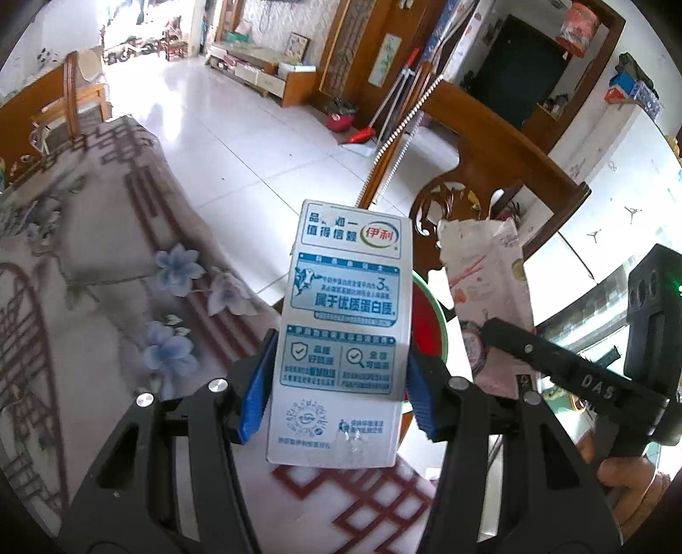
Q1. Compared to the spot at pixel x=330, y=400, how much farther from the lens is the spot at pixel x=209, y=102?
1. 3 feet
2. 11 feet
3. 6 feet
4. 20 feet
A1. 3. 6 feet

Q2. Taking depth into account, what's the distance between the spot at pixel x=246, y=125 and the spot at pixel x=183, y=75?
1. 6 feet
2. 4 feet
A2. 1. 6 feet

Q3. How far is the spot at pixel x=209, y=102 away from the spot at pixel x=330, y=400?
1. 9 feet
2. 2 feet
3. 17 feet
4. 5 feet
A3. 1. 9 feet

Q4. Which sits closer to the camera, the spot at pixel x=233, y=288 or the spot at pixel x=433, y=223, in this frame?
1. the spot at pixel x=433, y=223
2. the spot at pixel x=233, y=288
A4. 2. the spot at pixel x=233, y=288

